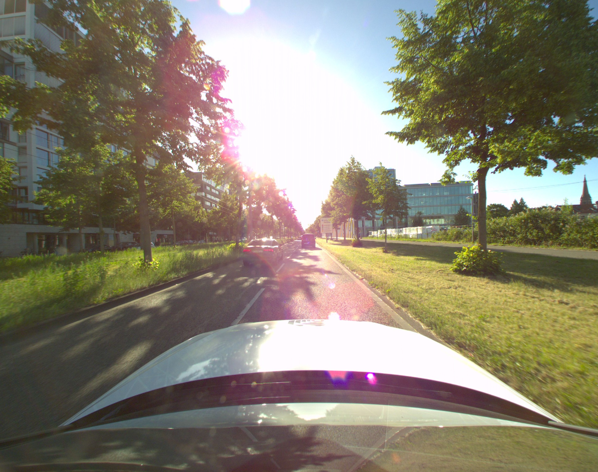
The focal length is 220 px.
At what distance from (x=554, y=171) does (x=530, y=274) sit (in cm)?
331

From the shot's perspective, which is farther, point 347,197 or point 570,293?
point 347,197

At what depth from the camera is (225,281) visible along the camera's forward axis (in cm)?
756

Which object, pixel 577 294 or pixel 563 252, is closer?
pixel 577 294

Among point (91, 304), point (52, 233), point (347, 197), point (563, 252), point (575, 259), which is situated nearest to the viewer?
point (91, 304)

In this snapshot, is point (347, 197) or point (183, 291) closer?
point (183, 291)

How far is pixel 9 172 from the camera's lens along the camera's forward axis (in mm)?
19839

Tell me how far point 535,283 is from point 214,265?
11597mm

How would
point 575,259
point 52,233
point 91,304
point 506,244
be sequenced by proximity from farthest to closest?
point 52,233 → point 506,244 → point 575,259 → point 91,304

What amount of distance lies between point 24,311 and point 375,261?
37.8ft

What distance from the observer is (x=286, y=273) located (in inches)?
354

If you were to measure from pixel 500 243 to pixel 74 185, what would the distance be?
112 feet

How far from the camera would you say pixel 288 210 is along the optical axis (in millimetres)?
46151

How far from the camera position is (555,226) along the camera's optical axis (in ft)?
50.5

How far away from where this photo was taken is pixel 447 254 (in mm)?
14000

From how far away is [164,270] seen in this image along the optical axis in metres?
7.25

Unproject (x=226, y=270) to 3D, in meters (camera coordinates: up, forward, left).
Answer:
(-1.59, 10.10, 3.47)

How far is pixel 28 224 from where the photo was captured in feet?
111

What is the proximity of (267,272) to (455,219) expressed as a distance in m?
53.9

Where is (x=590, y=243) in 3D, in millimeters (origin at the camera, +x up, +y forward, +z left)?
(-531, 12859, -16526)

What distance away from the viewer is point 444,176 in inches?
380

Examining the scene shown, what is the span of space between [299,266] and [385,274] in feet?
14.8

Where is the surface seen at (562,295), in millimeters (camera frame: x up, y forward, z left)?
(-1385, 5180, -5998)
